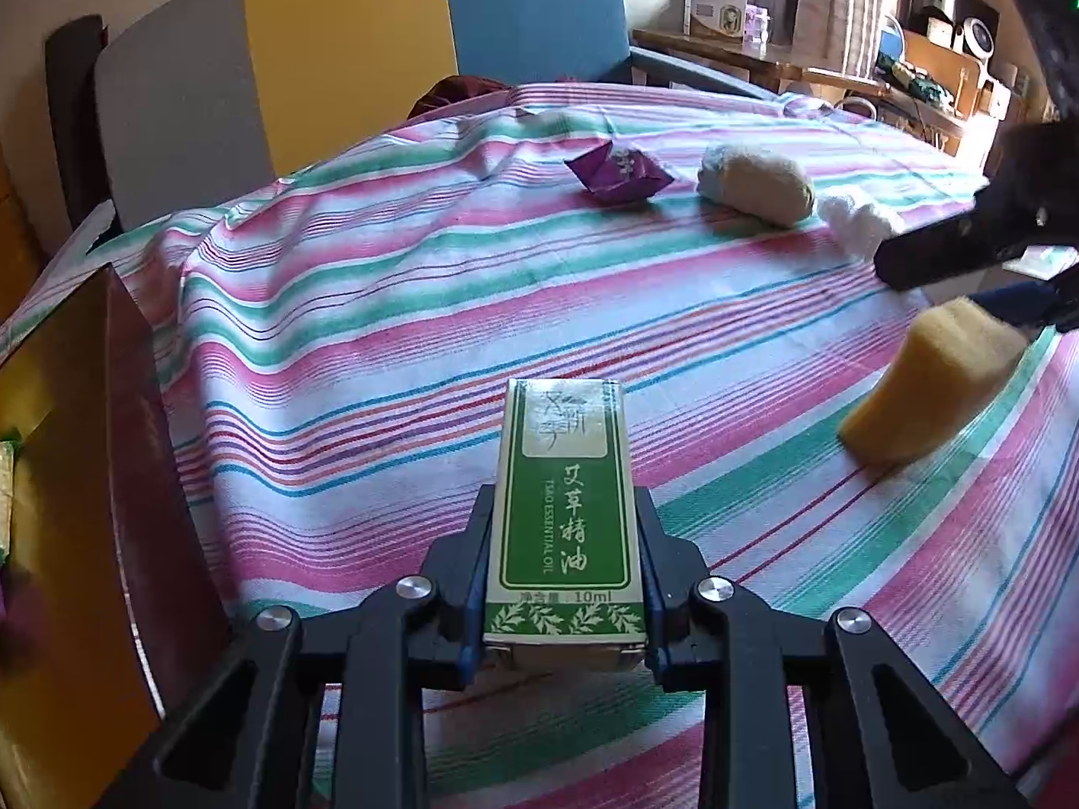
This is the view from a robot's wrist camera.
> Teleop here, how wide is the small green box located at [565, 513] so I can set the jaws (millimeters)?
30 mm
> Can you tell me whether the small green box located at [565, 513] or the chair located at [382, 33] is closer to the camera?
The small green box
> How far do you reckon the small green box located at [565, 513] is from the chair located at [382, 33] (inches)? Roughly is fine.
36 in
